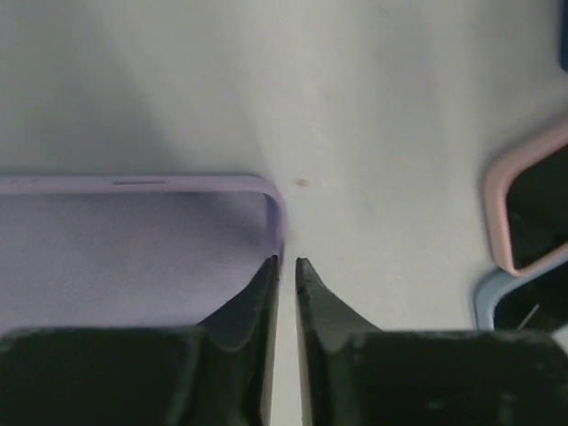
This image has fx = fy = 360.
Relative to the camera, the spot at (x=163, y=103) sits at a depth of 13 centimetres.
Relative to the camera, the spot at (x=91, y=292) sits at a depth of 15 centimetres.
Relative to the camera, the spot at (x=89, y=105) sits at a depth of 12 centimetres.
